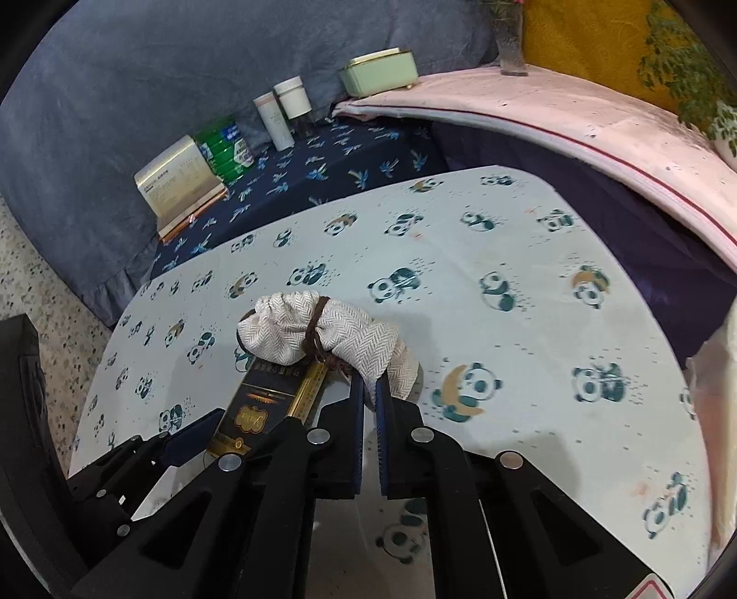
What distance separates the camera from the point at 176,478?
0.496ft

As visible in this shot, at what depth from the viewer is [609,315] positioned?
137 mm

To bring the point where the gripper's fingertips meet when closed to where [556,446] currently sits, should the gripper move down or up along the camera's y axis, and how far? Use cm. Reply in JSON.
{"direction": "down", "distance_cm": 3.1}

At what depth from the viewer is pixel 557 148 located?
0.253 metres

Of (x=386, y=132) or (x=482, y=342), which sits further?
(x=386, y=132)

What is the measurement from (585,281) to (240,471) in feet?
0.712

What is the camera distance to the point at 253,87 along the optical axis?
59.0 centimetres

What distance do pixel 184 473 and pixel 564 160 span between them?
63.0 cm

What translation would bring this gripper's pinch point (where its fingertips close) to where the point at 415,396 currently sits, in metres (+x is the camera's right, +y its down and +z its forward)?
(0.023, 0.010, 0.021)

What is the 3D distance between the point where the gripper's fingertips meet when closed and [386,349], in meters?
0.021

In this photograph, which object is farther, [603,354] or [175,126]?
[175,126]

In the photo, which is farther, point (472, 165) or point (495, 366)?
point (472, 165)

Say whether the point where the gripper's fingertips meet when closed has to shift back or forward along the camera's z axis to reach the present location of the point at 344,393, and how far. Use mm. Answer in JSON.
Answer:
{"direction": "forward", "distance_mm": 34}

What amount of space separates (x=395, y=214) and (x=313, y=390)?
0.604 feet

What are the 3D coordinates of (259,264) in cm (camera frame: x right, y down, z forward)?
(-11.9, -4.9, 28.8)

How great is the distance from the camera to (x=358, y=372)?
0.405 feet

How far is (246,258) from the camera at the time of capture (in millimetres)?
305

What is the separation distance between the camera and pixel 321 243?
0.270 metres

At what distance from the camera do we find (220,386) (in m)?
0.197

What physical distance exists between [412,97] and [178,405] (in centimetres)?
63.1

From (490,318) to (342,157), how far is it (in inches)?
19.58

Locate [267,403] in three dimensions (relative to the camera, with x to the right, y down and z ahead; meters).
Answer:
(-0.060, 0.055, 0.154)

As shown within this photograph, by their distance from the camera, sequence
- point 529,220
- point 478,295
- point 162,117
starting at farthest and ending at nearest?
1. point 162,117
2. point 529,220
3. point 478,295

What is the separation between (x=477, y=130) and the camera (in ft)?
1.621

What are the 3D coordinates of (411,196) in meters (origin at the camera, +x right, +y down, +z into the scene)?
(0.042, -0.119, 0.281)

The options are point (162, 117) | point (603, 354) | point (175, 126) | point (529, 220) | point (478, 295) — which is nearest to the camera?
point (603, 354)

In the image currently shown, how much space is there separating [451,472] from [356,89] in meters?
0.831
